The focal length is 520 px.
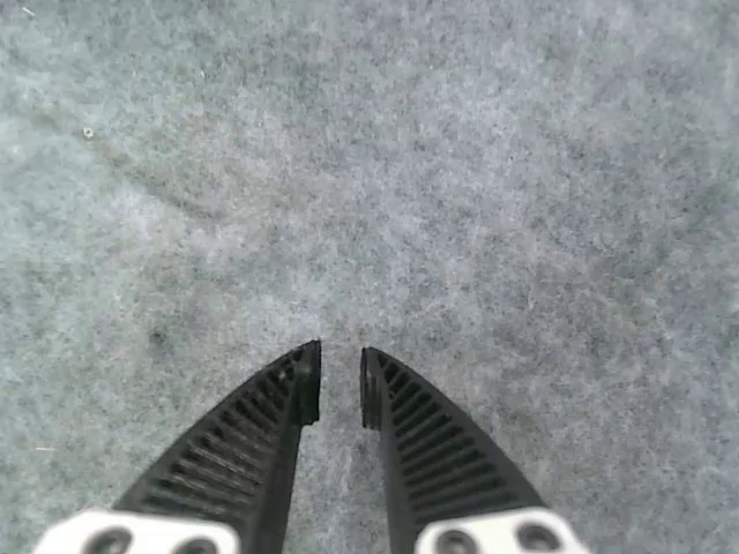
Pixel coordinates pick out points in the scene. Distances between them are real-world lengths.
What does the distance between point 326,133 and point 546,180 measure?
6.7cm

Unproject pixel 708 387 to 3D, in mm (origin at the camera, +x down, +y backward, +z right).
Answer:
(32, -152, 95)

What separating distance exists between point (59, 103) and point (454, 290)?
123 millimetres

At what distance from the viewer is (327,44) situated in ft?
0.510

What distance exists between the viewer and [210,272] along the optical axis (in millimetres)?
145

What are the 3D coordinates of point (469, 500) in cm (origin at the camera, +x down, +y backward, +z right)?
(3.5, -8.3, 1.4)

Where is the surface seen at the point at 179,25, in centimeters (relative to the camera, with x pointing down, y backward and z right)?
(-7.4, -15.2, -5.9)

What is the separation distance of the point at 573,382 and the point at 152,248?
0.124 metres

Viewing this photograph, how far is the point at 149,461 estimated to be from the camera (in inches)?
5.42

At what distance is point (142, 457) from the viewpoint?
138mm

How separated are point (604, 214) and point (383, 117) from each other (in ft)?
0.235

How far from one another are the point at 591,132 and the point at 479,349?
0.245 ft

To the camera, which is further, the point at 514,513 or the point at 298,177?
the point at 298,177

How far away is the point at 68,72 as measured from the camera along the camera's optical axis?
148 millimetres

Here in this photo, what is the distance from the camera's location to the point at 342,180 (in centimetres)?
15.1

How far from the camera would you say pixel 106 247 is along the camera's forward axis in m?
0.143

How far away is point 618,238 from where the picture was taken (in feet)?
0.509

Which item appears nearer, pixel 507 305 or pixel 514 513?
pixel 514 513

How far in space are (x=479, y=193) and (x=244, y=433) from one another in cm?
9.6

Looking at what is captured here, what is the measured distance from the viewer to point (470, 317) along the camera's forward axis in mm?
149

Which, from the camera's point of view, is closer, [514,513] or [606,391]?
[514,513]
